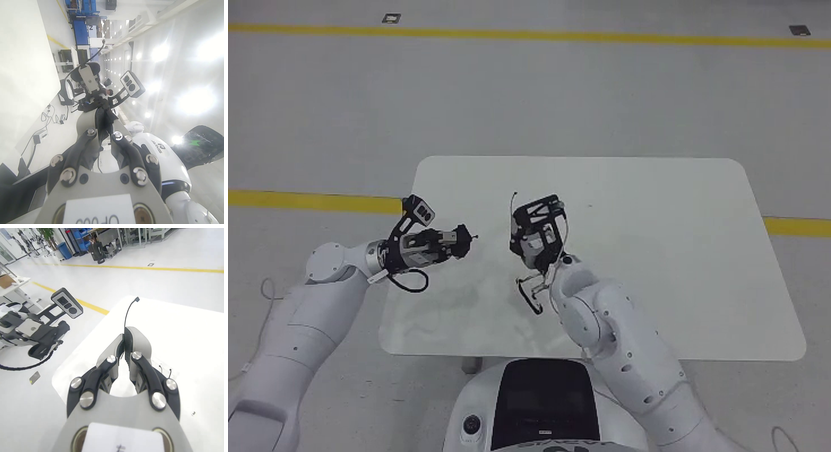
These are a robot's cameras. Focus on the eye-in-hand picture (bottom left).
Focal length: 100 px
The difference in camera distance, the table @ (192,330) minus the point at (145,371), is 0.8 feet.
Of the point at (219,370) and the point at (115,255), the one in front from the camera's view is the point at (219,370).
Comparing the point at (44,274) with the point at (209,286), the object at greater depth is the point at (44,274).
